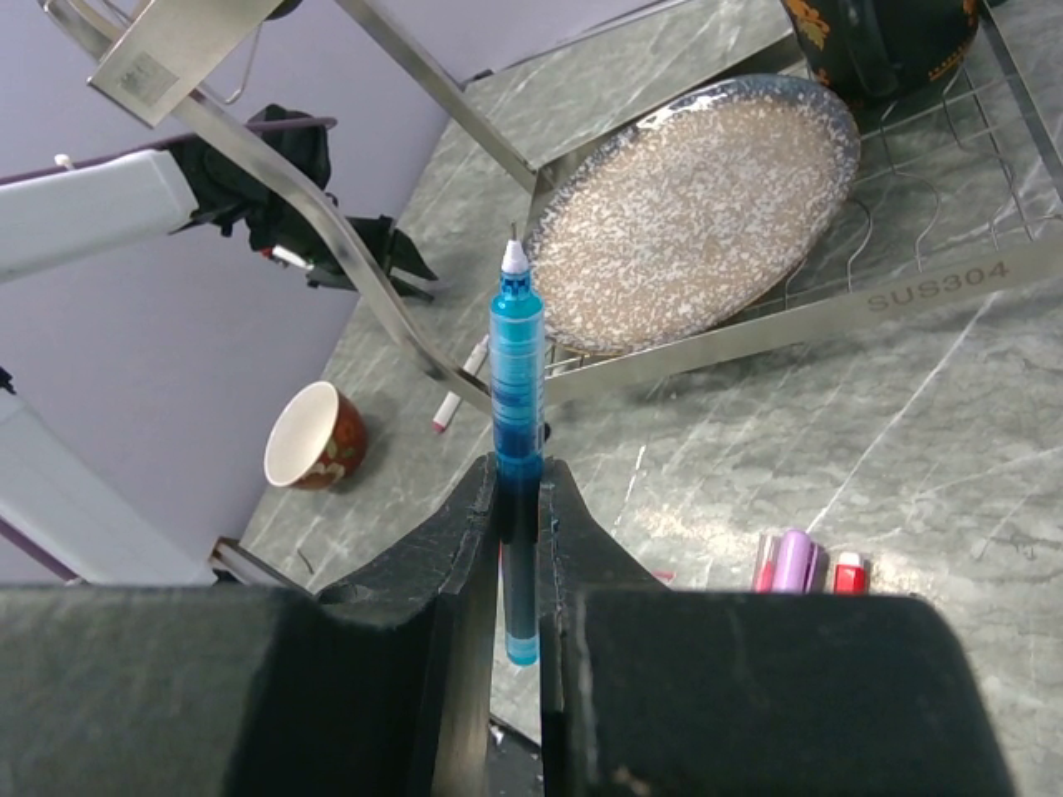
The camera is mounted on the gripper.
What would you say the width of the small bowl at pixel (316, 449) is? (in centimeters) About 11.2cm, judging by the image.
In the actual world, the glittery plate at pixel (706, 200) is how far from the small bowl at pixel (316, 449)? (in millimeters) Straight line: 450mm.
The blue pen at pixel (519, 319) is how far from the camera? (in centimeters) Depth: 10.9cm.
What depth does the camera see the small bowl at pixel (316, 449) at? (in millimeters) 673mm, roughly.
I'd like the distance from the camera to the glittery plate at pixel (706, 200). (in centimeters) The glittery plate at pixel (706, 200) sits about 48.8cm away.
